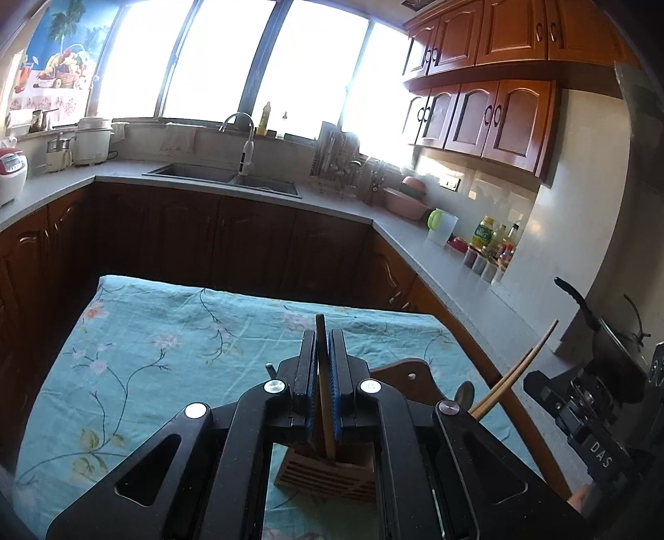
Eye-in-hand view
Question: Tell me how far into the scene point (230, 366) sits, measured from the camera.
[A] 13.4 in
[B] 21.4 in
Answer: [A]

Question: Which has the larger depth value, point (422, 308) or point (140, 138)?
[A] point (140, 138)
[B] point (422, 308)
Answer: [A]

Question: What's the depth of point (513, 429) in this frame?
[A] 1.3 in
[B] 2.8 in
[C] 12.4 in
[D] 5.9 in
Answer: [C]

